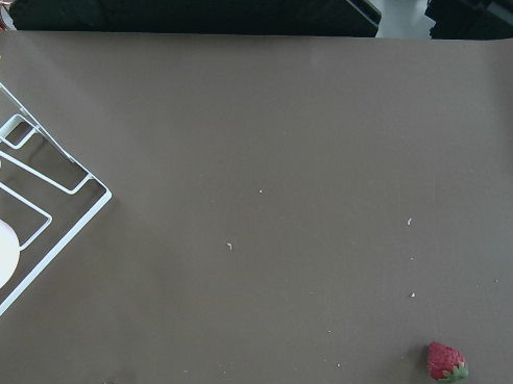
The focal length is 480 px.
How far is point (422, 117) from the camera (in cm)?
49.7
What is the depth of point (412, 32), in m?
0.632
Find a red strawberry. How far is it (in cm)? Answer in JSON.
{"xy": [446, 363], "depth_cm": 41.5}
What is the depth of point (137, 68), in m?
0.518
